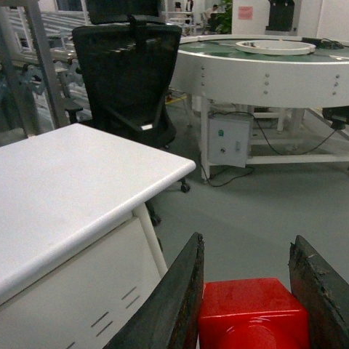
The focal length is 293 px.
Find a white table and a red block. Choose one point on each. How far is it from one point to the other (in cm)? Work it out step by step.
White table: at (60, 189), depth ≈ 60.6 cm
Red block: at (252, 315), depth ≈ 7.7 cm
Offset in the image plane ≈ 33.2 cm
Depth offset = 60.6 − 7.7 = 52.9 cm
Total distance = √(offset in the image plane² + depth offset²) = √(33.2² + 52.9²) = 62.5 cm
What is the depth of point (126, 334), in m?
0.062
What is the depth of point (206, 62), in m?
1.633
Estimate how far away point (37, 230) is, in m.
0.496
